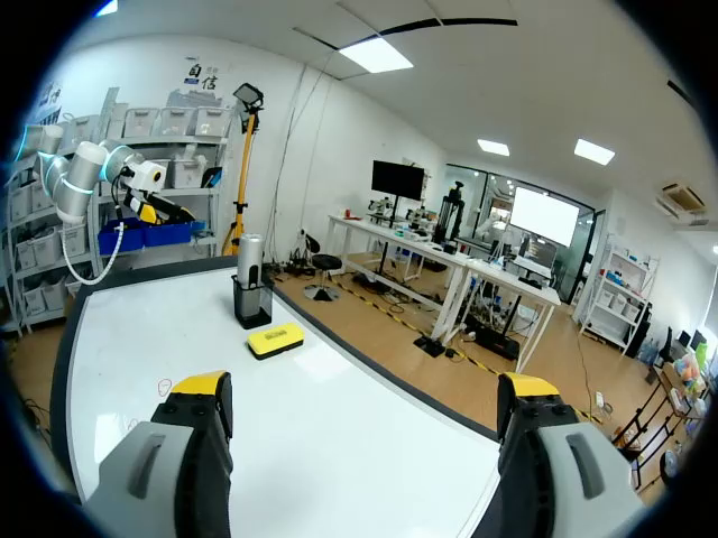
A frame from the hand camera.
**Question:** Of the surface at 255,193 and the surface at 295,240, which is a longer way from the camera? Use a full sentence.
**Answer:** Depth comparison of the surface at 255,193 and the surface at 295,240: the farther is the surface at 295,240.

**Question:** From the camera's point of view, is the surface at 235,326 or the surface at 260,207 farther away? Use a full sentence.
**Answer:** Depth comparison of the surface at 260,207 and the surface at 235,326: the farther is the surface at 260,207.

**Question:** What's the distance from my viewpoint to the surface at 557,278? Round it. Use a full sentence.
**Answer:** The surface at 557,278 is at a depth of 4.2 meters.

